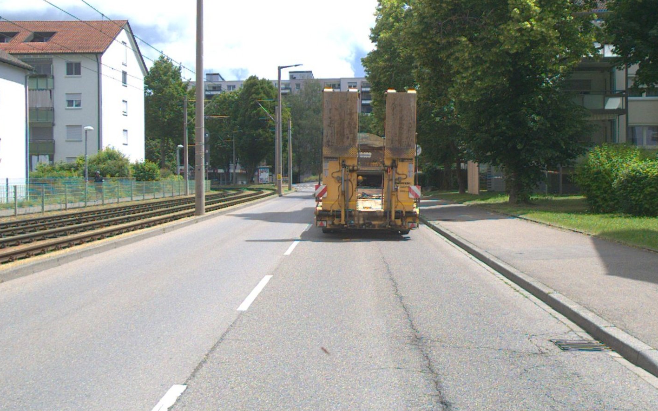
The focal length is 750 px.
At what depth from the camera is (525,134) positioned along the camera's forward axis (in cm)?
2923

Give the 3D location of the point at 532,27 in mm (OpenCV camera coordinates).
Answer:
(6930, -5781, 25073)

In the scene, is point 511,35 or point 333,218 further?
point 511,35

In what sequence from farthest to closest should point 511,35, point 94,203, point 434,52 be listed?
point 94,203 > point 434,52 > point 511,35

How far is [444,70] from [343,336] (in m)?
27.6

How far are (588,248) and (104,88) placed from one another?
60.5 m

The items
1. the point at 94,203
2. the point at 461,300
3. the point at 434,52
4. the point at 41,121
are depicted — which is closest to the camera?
the point at 461,300

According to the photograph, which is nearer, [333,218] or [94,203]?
[333,218]

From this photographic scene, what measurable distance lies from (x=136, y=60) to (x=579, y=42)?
58987mm

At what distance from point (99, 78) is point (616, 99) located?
152 ft

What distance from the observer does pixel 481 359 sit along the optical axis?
6384 millimetres

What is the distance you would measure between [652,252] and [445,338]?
23.7 ft

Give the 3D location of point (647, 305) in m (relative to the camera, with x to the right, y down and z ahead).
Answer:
(3.54, 1.06, 8.22)

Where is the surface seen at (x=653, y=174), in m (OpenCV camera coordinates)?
(9.61, -0.87, 21.74)

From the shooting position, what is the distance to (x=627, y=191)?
22.3 metres

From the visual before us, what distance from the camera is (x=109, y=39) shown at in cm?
6978

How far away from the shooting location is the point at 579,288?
955cm

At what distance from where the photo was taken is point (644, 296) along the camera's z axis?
8.73 metres

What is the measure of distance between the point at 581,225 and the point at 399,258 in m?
6.31

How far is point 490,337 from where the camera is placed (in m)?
7.27

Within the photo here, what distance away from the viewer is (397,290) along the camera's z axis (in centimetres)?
1011

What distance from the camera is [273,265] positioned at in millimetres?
12921
